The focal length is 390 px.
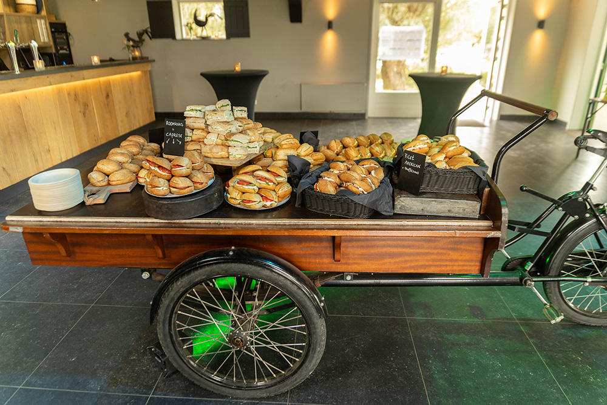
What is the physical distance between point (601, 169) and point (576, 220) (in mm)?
267

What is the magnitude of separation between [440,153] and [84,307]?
213cm

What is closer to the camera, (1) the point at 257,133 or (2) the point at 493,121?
(1) the point at 257,133

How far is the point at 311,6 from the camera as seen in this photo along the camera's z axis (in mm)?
7418

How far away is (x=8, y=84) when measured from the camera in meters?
3.79

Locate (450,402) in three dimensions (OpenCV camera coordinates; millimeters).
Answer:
(621, 843, 1647)

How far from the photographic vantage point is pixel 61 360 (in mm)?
1886

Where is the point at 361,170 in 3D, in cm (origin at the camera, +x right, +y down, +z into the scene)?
(26, -14, 172)

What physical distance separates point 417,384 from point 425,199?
84 cm

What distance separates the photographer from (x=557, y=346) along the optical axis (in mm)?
1936

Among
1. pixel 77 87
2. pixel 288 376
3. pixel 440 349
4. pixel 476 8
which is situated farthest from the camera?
pixel 476 8

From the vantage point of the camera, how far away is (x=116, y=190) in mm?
1831

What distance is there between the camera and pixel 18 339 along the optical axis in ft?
6.66

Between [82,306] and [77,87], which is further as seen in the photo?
[77,87]

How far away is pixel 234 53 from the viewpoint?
307 inches

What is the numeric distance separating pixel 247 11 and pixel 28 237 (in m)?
6.98

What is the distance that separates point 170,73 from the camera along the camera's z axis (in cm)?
798

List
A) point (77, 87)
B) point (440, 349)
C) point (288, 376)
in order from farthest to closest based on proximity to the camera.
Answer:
point (77, 87)
point (440, 349)
point (288, 376)

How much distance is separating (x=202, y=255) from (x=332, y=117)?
694 centimetres

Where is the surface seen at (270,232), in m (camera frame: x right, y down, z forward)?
(-0.13, 0.12, 1.53)

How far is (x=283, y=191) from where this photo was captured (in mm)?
1672

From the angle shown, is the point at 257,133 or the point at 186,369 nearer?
the point at 186,369

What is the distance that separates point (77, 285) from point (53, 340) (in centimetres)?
53
